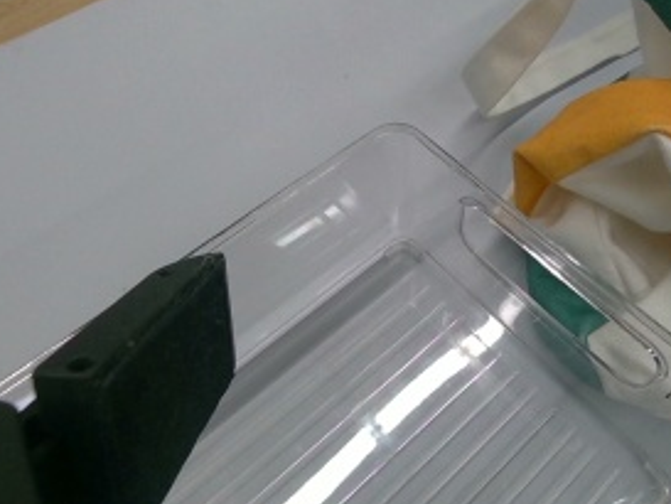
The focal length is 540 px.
Tell me if the spot at pixel (377,382) is farther away than the spot at pixel (529,106). Return a boolean.
=> False
Tell me if the spot at pixel (377,470) is farther away than the spot at pixel (411,293). Return a boolean.
=> False
Tell me if the spot at pixel (568,298) is farther away than the spot at pixel (320,239). Return a boolean.
=> False
Checking: how far is the spot at pixel (426,458) from my camera right now?
=> 19.9cm
Find the real distance, not the image one, between the spot at pixel (568,298) and the spot at pixel (320,239).
=> 11.6cm
What is the Euclidean distance between the spot at pixel (377,382) and the spot at pixel (411,293)?
=> 4.2cm
